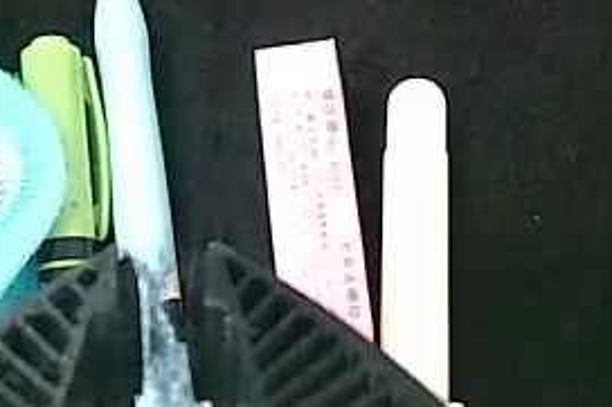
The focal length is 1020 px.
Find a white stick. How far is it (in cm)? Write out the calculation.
Location: (415, 207)
Edge pixels: (383, 241), (448, 241)
Apparent span = 448 - 383 = 65 px
Actual span ~ 1.2 cm
Distance from the camera = focal length * actual span / apparent span = 1020 * 1.2 / 65 = 18.8 cm
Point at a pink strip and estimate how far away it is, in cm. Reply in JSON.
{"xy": [309, 196], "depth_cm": 19.7}
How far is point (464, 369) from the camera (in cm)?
18.9
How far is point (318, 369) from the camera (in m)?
0.113
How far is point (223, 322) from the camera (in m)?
0.127
